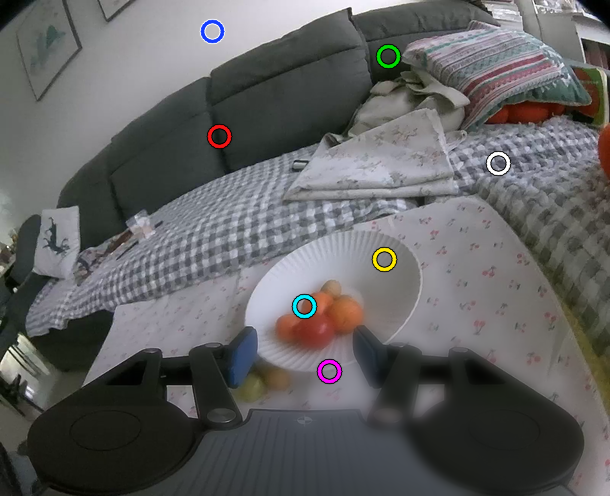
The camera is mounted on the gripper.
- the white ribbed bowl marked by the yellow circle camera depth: 0.34 m
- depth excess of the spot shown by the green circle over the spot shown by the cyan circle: 0.39 m
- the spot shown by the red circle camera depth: 0.94 m
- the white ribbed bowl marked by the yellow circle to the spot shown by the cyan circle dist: 0.12 m
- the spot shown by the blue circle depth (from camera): 0.88 m
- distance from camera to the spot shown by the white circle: 0.39 m
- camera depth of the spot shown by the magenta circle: 0.29 m
